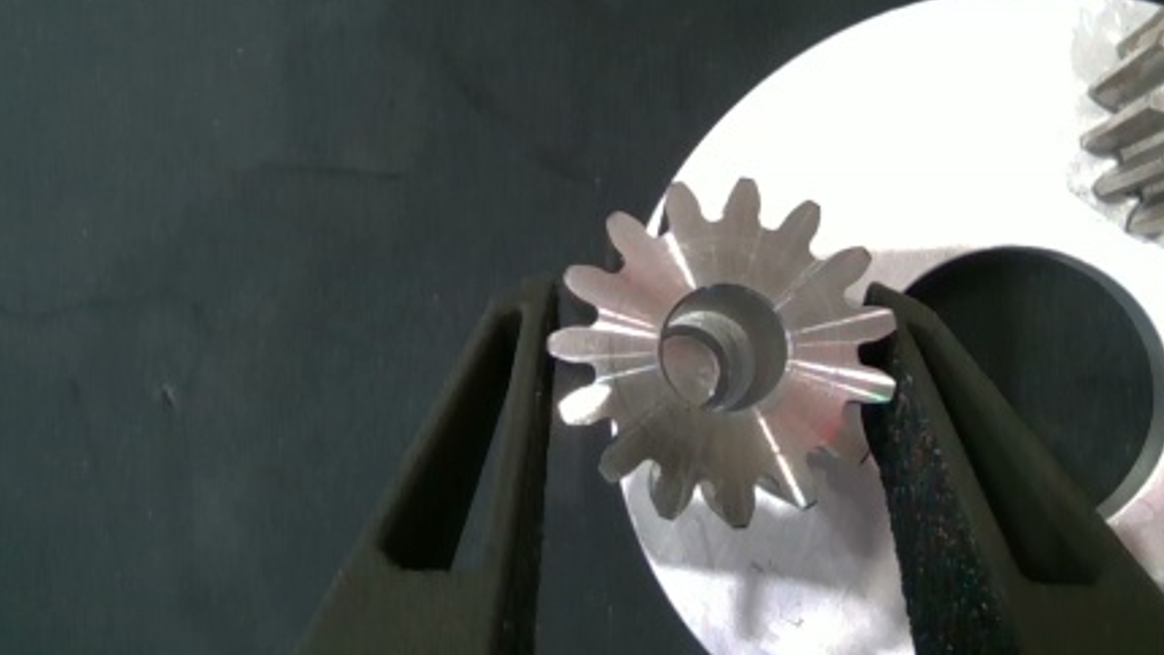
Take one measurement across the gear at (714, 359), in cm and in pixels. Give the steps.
Actual span ≈ 3.6 cm
Edges: (608, 478), (810, 252)
Span in the image = √((810 − 608)² + (478 − 252)²) = 303 px
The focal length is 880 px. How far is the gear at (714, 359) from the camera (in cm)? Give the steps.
Distance = focal length × actual span ÷ span in the image = 880 × 3.6 ÷ 303 = 10.5 cm
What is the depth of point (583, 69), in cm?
16.7
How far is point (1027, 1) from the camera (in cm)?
15.1
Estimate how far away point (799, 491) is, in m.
0.104
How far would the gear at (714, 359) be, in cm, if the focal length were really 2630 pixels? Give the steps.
Distance = focal length × actual span ÷ span in the image = 2630 × 3.6 ÷ 303 = 31.2 cm
